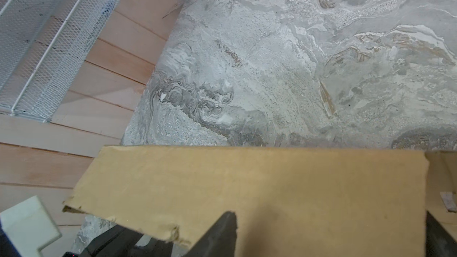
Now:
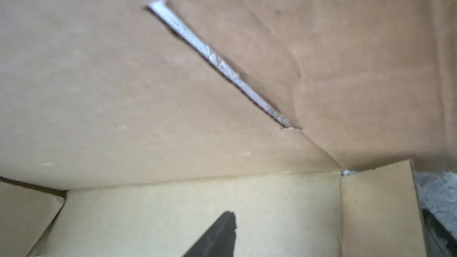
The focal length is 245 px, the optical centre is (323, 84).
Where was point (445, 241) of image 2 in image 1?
on the gripper
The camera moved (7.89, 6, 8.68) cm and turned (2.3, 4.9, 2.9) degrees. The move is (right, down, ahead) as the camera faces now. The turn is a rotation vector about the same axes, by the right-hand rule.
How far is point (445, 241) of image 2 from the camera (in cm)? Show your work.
Match in image 1: it moves with the camera, so can't triangulate
Depth by eye ≈ 8.2 cm
